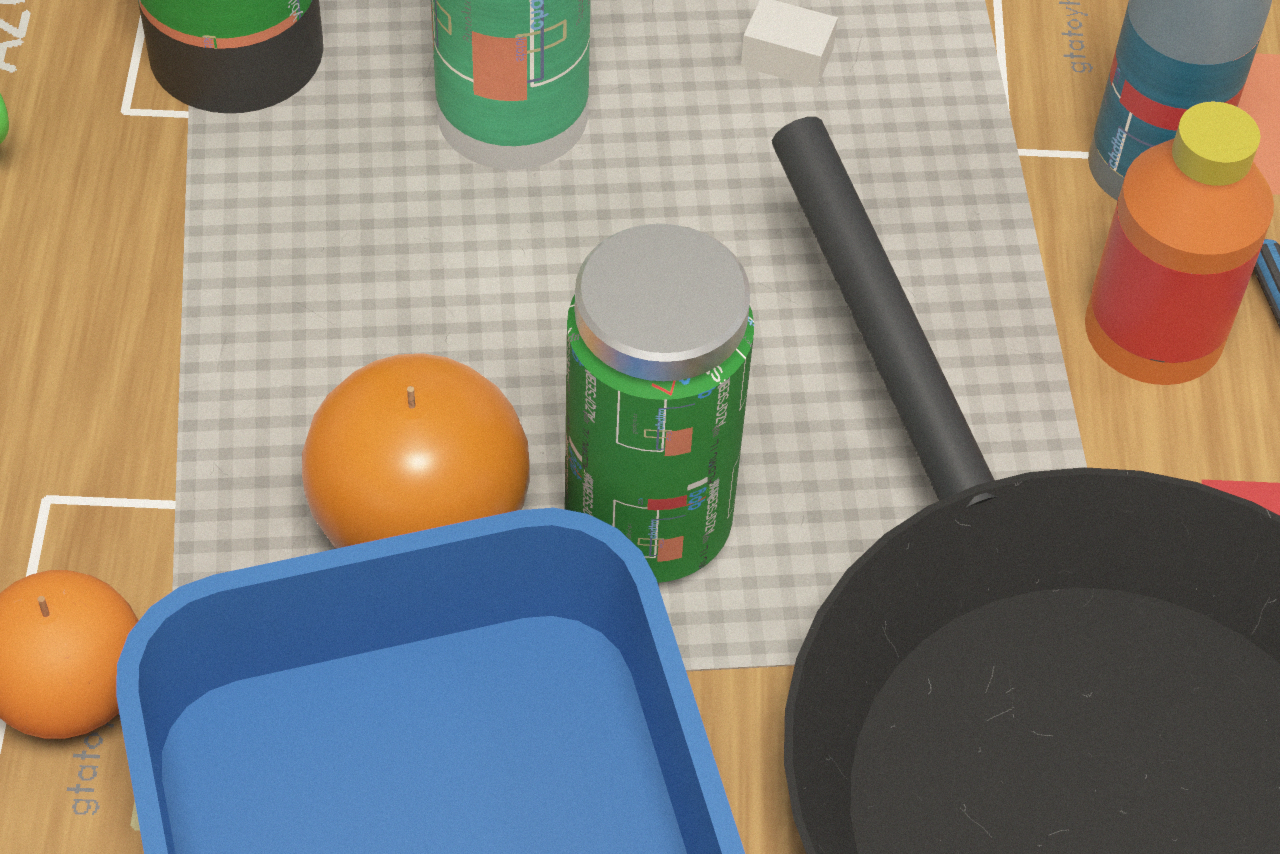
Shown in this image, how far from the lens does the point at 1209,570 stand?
0.930m

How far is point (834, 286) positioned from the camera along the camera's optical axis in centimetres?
102.7

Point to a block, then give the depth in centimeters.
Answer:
(789,42), 107.8 centimeters

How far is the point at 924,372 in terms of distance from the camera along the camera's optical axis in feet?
3.071

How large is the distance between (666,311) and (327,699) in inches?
7.75

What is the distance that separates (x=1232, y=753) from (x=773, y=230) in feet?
0.955

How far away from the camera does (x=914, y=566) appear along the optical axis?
2.997 ft

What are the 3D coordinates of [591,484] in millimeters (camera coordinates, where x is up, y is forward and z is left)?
(-21, 897, 17)

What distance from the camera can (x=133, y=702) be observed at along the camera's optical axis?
2.731 feet

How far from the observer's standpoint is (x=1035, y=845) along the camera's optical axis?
0.880m

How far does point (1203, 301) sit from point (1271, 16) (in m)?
0.225

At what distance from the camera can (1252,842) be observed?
0.883 m

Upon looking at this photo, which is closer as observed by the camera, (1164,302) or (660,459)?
(660,459)

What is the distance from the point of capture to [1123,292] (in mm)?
975

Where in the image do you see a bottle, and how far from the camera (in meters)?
(1181, 249), 0.938 meters

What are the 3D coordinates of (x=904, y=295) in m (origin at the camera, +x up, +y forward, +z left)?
(0.050, 0.954, -0.101)

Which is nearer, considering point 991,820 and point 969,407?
point 991,820

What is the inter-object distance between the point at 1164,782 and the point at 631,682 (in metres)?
0.195

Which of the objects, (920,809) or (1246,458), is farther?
(1246,458)
